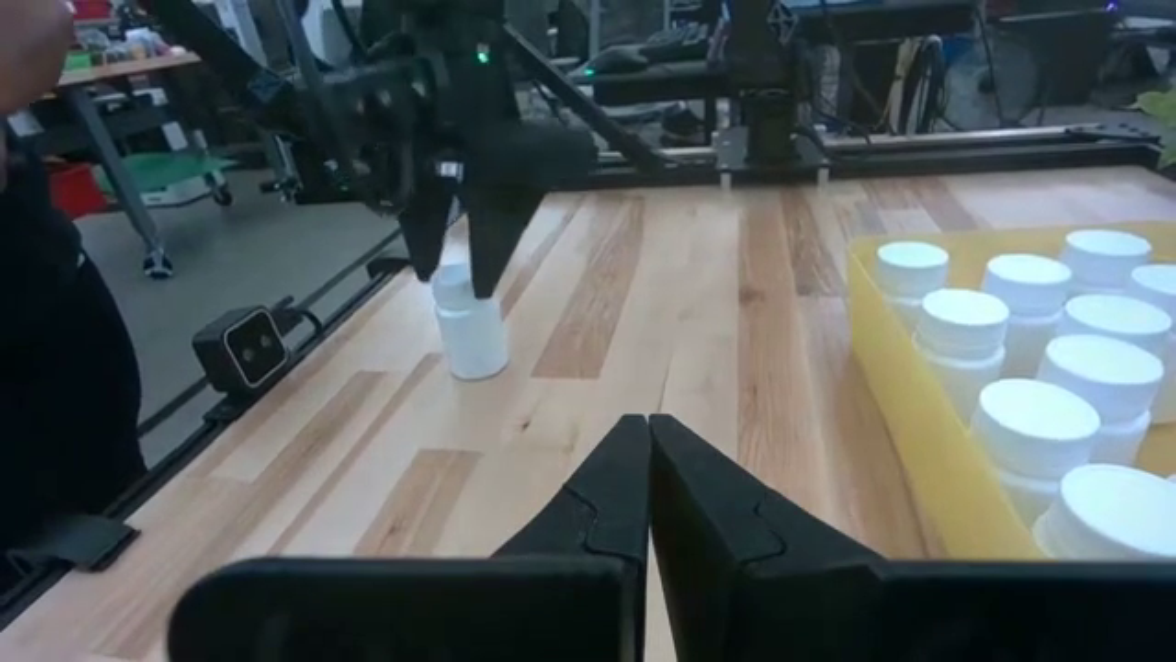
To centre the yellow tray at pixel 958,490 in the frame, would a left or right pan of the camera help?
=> right
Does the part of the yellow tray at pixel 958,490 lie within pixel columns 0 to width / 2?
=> no
